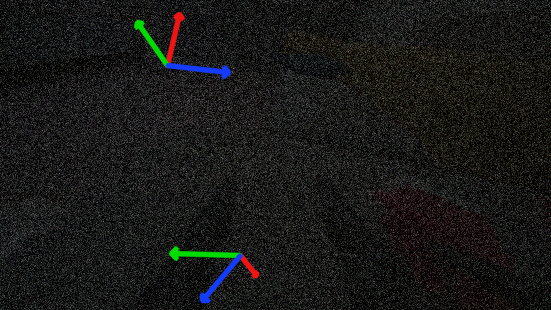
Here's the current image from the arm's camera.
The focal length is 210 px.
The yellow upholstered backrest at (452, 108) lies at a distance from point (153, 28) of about 392 centimetres.
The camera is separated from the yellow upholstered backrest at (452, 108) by 70 centimetres.
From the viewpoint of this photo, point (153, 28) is 311 centimetres away.
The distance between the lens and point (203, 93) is 190 centimetres.
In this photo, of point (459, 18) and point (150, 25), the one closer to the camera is point (459, 18).
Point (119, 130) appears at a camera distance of 110 centimetres.
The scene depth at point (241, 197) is 29 centimetres.
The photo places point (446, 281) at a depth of 20 centimetres.
